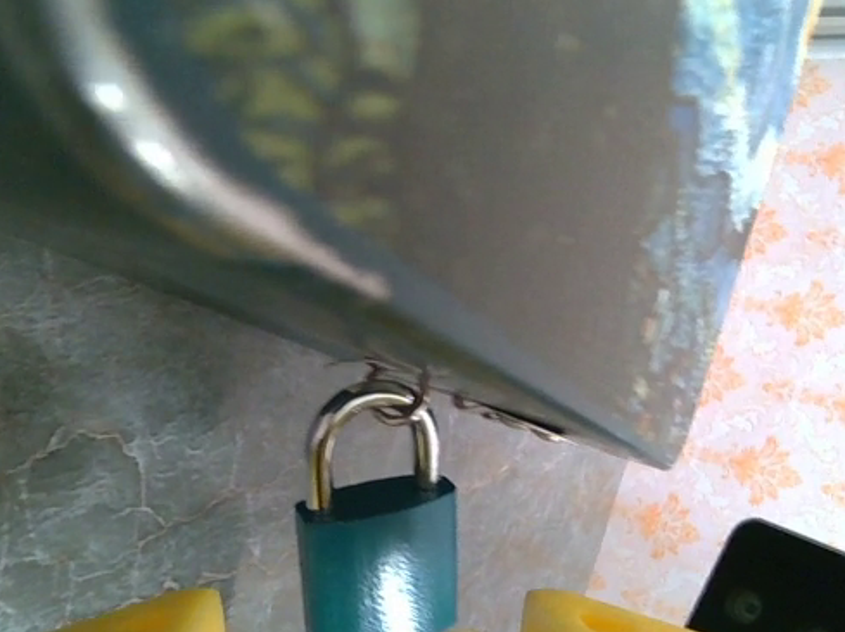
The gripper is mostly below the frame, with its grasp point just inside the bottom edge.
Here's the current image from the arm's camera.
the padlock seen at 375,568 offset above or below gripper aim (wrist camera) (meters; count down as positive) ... -0.003
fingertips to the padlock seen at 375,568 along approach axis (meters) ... 0.007
